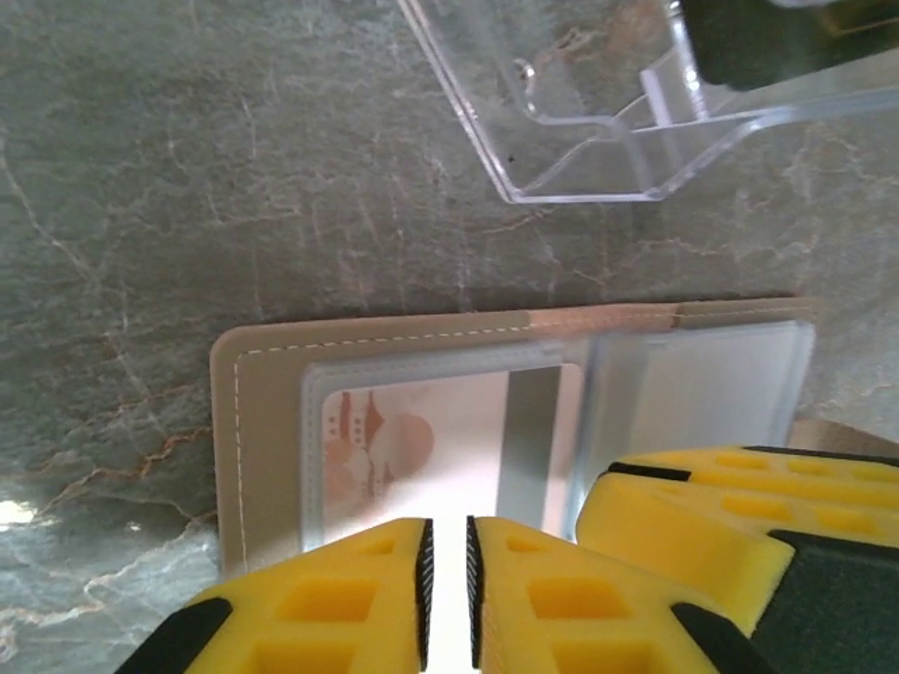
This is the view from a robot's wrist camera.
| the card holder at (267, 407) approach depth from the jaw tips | 0.9 cm |
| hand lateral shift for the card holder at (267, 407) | 3.1 cm left |
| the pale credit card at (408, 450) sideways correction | 0.8 cm left |
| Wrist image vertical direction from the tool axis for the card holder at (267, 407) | Up |
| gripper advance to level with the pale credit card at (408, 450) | 1.5 cm |
